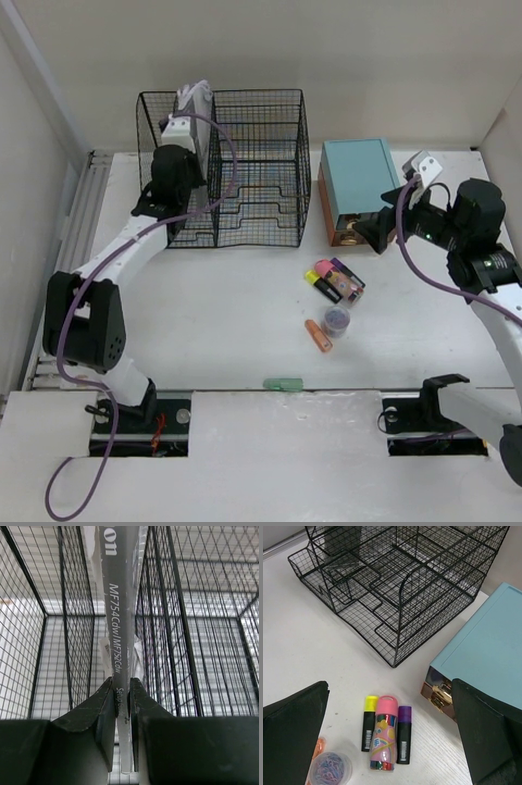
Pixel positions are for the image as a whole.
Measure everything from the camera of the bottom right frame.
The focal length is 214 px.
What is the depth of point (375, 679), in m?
0.466
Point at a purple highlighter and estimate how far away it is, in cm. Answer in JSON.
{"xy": [404, 733], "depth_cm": 39.8}
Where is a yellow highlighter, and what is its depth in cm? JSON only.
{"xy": [369, 723], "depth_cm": 41.1}
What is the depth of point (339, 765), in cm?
35.1
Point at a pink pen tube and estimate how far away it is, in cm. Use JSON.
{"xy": [383, 733], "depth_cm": 37.6}
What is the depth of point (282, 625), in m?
0.532
